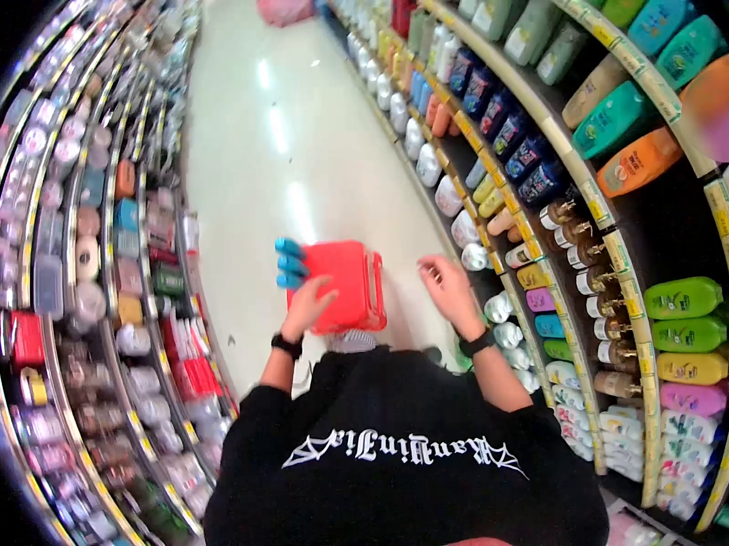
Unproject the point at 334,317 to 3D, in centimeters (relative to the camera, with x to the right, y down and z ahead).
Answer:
(-10.7, 15.5, 97.0)

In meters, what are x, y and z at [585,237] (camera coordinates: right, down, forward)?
(0.544, -0.092, 0.529)

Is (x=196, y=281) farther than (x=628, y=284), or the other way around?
(x=196, y=281)

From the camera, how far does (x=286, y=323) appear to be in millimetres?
459

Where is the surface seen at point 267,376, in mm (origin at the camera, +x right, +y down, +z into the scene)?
(-165, 172, 425)

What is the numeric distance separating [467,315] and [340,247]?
63.4 centimetres

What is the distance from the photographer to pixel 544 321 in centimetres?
85.0

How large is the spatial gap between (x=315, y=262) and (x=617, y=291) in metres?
0.961

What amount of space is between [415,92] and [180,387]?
176.7cm

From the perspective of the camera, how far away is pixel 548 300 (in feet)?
2.641

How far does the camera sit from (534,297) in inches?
33.88

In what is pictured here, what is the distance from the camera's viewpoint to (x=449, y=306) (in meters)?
0.407

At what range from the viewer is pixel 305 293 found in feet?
1.659

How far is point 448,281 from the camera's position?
411 mm

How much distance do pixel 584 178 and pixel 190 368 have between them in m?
1.662

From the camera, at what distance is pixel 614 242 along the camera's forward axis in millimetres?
384

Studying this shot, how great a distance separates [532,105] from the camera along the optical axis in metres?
0.447

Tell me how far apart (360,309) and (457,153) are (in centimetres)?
118.5

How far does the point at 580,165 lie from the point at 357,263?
733 millimetres
